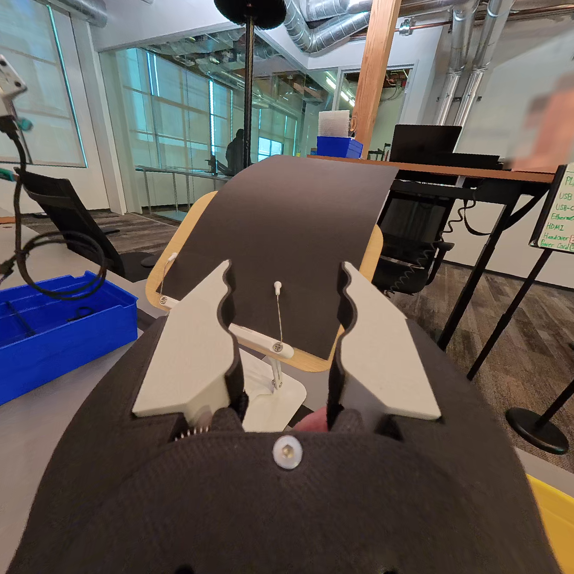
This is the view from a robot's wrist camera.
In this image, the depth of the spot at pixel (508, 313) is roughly 113 cm.
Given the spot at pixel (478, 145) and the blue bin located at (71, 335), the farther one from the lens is the spot at pixel (478, 145).
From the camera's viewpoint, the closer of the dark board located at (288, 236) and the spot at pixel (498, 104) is the dark board located at (288, 236).
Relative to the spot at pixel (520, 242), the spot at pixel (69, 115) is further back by 51 cm.
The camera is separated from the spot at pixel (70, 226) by 112 cm.
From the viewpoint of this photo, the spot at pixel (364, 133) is 221 cm away.
